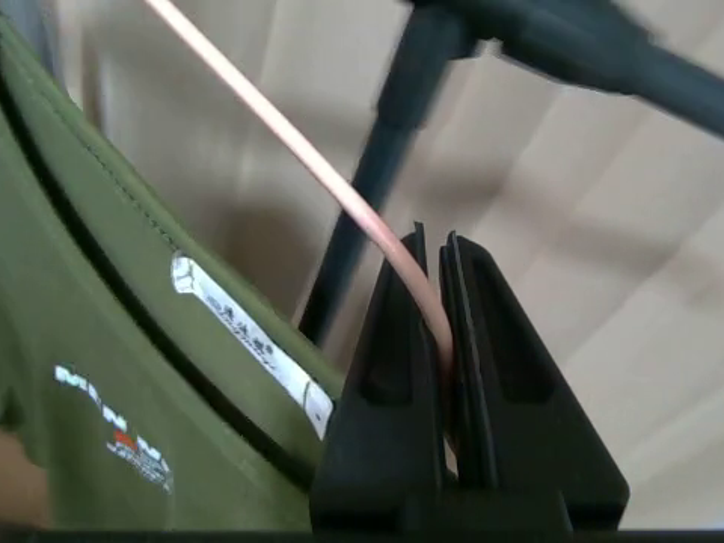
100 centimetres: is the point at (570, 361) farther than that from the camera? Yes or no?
No.

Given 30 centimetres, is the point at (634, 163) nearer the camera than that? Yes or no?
No.

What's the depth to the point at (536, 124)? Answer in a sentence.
Judging by eye, the point at (536, 124) is 39.1 centimetres from the camera.

